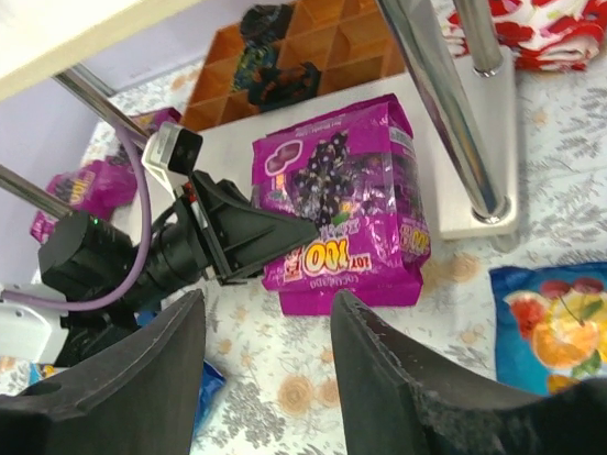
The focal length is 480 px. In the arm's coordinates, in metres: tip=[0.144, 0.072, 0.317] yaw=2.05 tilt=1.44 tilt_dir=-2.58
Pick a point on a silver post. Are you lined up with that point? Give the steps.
Silver post: at (454, 110)
Spot straight below the gripper: (487, 436)
Error right in the picture ≈ 0.057 m (measured parallel to the ground, though from here the point appears left of the landing spot)
Error up in the picture ≈ 0.155 m
Picture right, in the arm's axes = (cos(yaw), sin(yaw)) = (cos(2.05), sin(2.05)) = (-0.461, 0.887)
Picture up, in the arm's axes = (-sin(yaw), cos(yaw)) = (-0.887, -0.461)
Move = error right × picture right + error up × picture up = 0.057 × (-0.461, 0.887) + 0.155 × (-0.887, -0.461) = (-0.164, -0.021) m
New position = tip + move = (0.144, 0.072) + (-0.164, -0.021) = (-0.020, 0.051) m
Distance to move = √((-0.164)² + (-0.021)²) = 0.165 m
Lined up (within 0.02 m)? 0.165 ≥ 0.02, so no
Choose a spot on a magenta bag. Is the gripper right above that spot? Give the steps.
Magenta bag: at (334, 170)
Spot straight below the gripper: (487, 436)
Error right in the picture ≈ -0.042 m
Error up in the picture ≈ 0.180 m
Picture right, in the arm's axes = (cos(yaw), sin(yaw)) = (cos(2.05), sin(2.05)) = (-0.461, 0.887)
Picture up, in the arm's axes = (-sin(yaw), cos(yaw)) = (-0.887, -0.461)
Move = error right × picture right + error up × picture up = -0.042 × (-0.461, 0.887) + 0.180 × (-0.887, -0.461) = (-0.140, -0.120) m
New position = tip + move = (0.144, 0.072) + (-0.140, -0.120) = (0.004, -0.048) m
Distance to move = √((-0.140)² + (-0.120)²) = 0.184 m
Lined up (within 0.02 m)? 0.184 ≥ 0.02, so no
